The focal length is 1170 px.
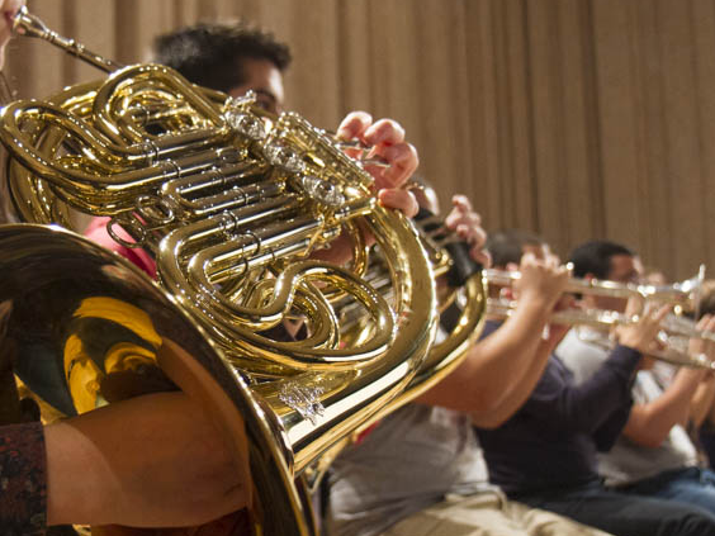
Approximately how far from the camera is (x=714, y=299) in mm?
5122

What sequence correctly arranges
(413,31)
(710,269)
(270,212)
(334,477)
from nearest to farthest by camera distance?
(270,212) < (334,477) < (413,31) < (710,269)

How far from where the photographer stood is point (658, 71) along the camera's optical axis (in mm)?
8262

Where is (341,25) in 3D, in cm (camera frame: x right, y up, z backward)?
(-9, 124, -606)

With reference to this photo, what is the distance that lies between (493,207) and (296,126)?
625 centimetres

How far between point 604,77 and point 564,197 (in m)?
0.85

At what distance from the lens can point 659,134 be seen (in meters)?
8.25

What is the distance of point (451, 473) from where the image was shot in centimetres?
227

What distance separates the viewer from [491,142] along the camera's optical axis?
7.51 metres

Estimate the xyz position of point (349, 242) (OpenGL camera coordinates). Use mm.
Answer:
(-11, 28, -1329)

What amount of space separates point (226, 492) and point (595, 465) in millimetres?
2353

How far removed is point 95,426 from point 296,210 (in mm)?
444

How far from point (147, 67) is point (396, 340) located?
0.40m

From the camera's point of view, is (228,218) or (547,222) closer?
(228,218)

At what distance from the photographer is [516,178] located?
7899mm

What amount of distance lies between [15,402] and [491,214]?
21.8ft

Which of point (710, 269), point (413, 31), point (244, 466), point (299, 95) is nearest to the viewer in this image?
point (244, 466)

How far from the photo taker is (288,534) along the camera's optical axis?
72 cm

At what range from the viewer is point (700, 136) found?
8178 millimetres

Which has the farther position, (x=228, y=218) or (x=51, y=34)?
(x=51, y=34)

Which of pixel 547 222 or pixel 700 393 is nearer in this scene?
pixel 700 393

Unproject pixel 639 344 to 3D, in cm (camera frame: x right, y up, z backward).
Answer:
(67, -18, -293)

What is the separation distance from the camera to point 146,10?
15.5 ft
